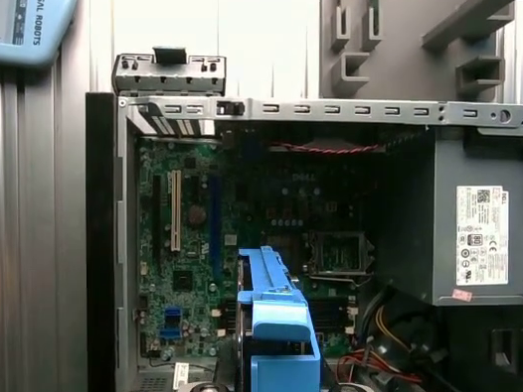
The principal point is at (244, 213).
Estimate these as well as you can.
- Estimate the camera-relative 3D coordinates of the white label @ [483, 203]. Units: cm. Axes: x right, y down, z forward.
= (18.7, -0.8, 30.3)
